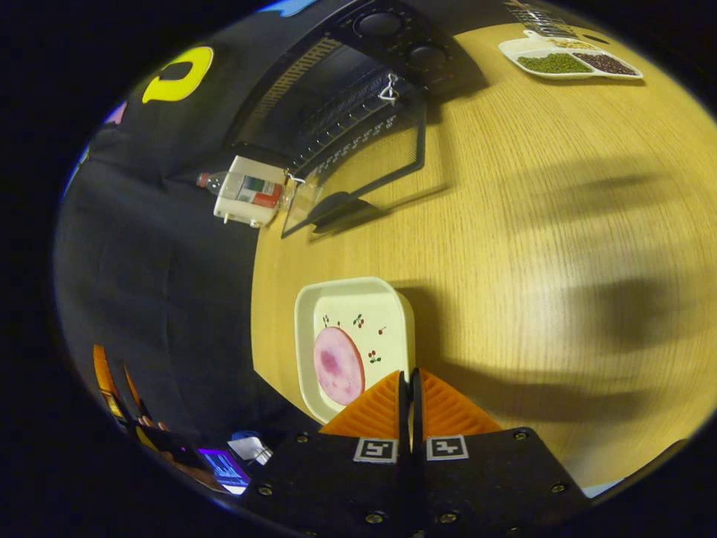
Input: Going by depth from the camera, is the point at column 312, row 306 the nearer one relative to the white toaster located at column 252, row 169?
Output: yes
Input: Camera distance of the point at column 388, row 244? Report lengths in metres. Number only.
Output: 0.23
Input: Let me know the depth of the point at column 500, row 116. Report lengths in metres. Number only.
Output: 0.14
